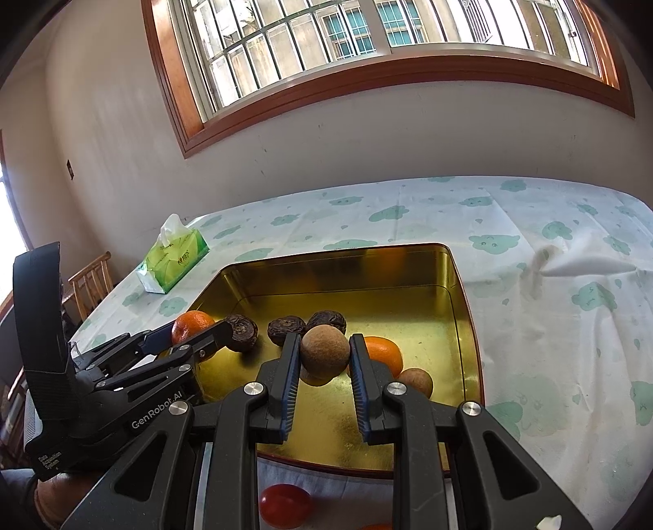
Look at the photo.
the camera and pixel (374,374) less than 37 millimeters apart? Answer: no
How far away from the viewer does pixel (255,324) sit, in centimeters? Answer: about 23.2 centimeters
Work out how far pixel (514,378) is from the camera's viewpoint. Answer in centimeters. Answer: about 12.7 centimeters
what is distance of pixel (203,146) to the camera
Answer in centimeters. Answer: about 72.1 centimeters
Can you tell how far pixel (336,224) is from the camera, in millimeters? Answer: about 398 millimeters
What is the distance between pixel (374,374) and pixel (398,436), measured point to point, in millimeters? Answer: about 27 millimeters
